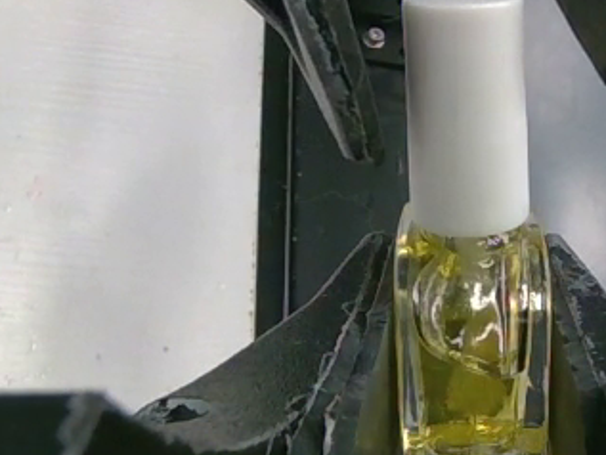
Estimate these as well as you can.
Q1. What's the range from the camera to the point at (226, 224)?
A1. 45.5 cm

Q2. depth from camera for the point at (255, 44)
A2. 50.3 cm

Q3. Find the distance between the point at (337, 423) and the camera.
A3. 7.3 cm

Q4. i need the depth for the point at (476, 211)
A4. 11.3 cm

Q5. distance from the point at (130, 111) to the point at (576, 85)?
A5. 29.7 cm

